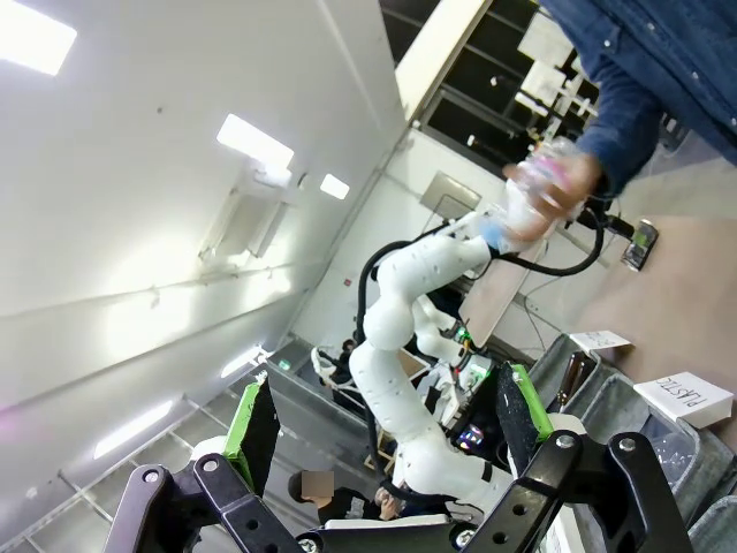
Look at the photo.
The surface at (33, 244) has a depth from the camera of 1.36m.
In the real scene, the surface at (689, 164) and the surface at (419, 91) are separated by 4.05m, point to point.
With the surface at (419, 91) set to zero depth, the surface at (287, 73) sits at -2.94m.
